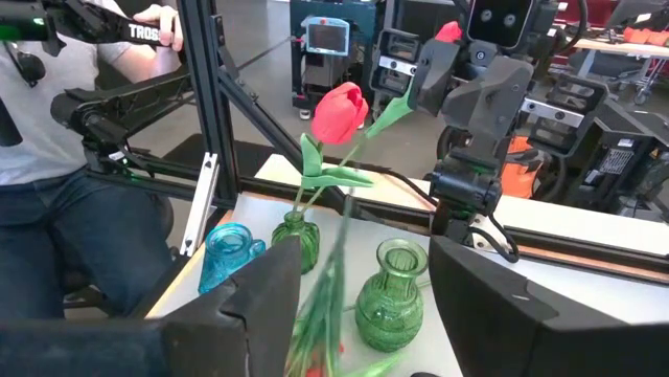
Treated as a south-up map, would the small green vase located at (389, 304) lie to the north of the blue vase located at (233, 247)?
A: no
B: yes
B
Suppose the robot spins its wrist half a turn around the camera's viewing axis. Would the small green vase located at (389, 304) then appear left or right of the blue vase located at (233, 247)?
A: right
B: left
B
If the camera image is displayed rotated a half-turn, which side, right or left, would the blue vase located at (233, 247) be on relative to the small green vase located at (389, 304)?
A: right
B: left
A
